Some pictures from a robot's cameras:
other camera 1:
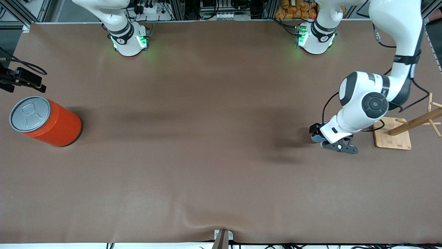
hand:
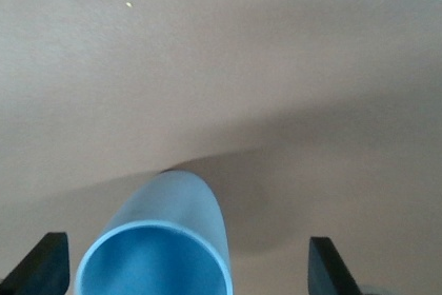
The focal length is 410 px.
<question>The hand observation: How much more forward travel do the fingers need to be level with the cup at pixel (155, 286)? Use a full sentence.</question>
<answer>Only counting the approach direction, the cup at pixel (155, 286) is forward of the fingertip plane by 9.0 cm.</answer>
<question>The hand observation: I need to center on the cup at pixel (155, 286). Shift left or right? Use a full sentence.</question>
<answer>With respect to the fingers, the cup at pixel (155, 286) is located on the left.</answer>
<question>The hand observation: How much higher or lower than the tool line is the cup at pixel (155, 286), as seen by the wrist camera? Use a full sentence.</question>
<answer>In the tool frame, the up-or-down offset from the tool line to the cup at pixel (155, 286) is 6.2 cm down.</answer>
